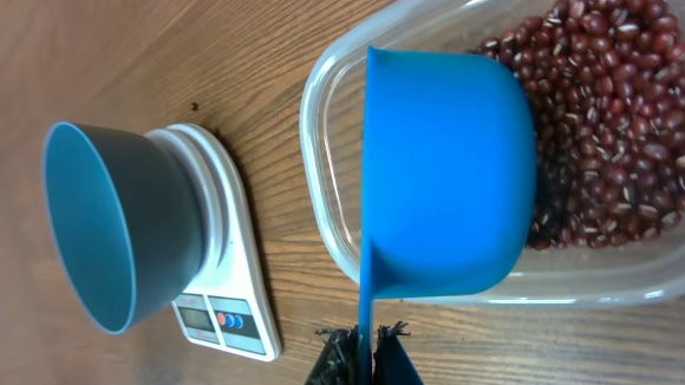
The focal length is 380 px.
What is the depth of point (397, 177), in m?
0.09
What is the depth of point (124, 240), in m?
0.37
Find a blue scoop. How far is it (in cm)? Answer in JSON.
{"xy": [450, 247], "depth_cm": 9.8}
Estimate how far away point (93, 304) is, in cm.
33.1
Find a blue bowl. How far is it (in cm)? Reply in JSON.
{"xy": [124, 214], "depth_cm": 24.3}
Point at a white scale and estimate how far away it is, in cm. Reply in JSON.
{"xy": [221, 307], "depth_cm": 35.5}
